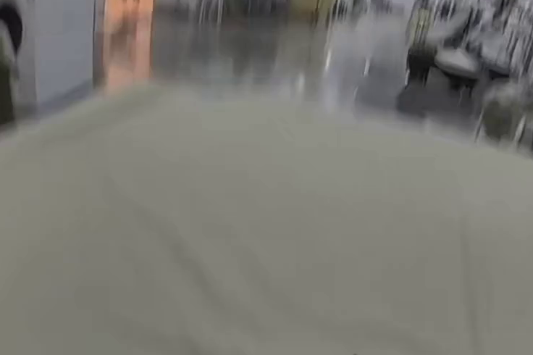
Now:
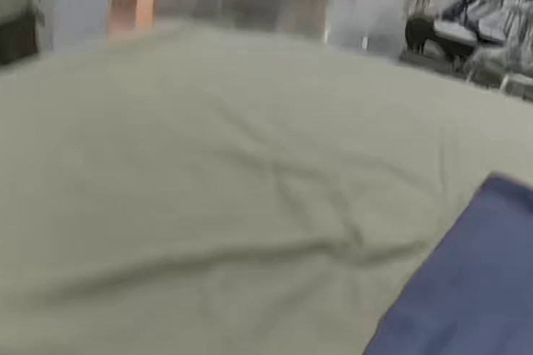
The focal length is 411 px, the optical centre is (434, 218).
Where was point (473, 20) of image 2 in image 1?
[476, 46]
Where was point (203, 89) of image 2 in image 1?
[152, 200]
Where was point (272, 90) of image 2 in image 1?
[240, 193]
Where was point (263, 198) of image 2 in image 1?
out of view
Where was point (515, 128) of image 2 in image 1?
out of view
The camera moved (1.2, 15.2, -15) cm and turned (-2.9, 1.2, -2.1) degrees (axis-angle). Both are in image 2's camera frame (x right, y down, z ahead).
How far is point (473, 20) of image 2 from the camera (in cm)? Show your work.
Match in image 1: (476, 46)
Lens distortion: too large to triangulate
Depth ≈ 491.7 cm
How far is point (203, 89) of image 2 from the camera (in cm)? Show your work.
Match in image 1: (152, 200)
Lens distortion: too large to triangulate
Depth ≈ 58.2 cm
